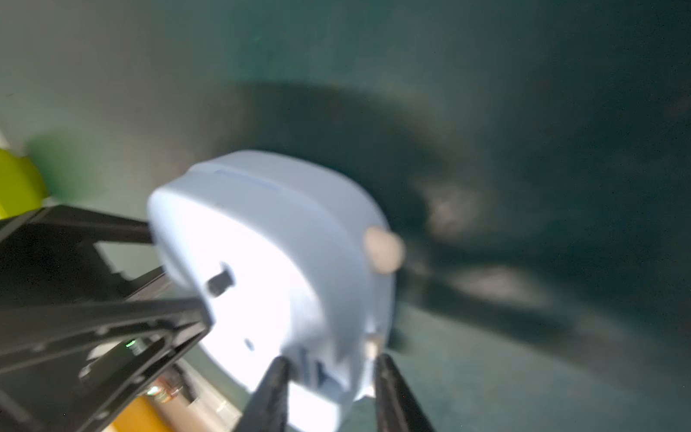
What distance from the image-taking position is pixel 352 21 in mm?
80

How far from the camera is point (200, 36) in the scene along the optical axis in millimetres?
111

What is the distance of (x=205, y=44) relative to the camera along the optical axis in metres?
0.111

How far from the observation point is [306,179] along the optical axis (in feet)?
0.299

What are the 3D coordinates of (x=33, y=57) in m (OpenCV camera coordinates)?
(-0.249, -0.117, 0.211)

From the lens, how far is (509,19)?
64 millimetres

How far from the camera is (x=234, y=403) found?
283 mm

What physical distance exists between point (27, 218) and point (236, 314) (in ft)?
0.382

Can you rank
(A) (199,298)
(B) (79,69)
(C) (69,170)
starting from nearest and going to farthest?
(A) (199,298) < (B) (79,69) < (C) (69,170)

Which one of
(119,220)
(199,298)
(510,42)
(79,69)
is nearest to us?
(510,42)

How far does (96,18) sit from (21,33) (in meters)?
0.140

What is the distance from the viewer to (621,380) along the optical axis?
0.084 metres

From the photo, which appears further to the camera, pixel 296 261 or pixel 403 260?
pixel 403 260

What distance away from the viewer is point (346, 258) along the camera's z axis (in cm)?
8.2

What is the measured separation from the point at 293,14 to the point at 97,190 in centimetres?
27.2

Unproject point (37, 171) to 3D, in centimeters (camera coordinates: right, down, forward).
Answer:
(-41.5, -5.6, 35.9)

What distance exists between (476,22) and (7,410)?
171 mm

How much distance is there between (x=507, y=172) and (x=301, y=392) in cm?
8.6

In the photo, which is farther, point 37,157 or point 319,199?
point 37,157

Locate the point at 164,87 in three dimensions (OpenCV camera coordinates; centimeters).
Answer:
(-9.0, -5.9, 13.6)

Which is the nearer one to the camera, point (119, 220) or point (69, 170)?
point (119, 220)

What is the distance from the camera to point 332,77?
9.0cm

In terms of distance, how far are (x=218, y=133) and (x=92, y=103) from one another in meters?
0.135
